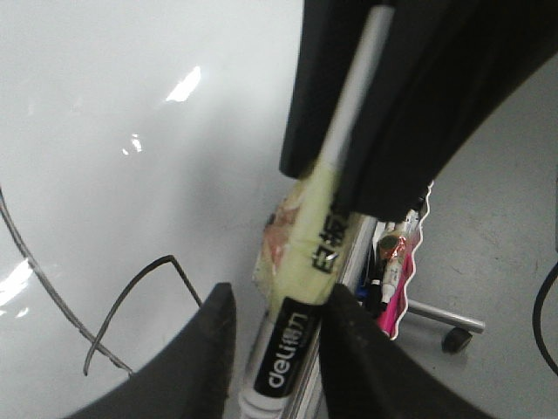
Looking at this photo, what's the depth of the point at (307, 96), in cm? About 11.4 cm.
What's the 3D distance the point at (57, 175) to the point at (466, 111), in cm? It comes to 15.2 cm.
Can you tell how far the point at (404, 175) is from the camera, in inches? It's roughly 4.0 in from the lens.
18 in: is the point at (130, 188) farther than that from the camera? No
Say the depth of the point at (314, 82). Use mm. Depth: 111 mm.
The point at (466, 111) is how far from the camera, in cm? 9.6 cm, roughly.
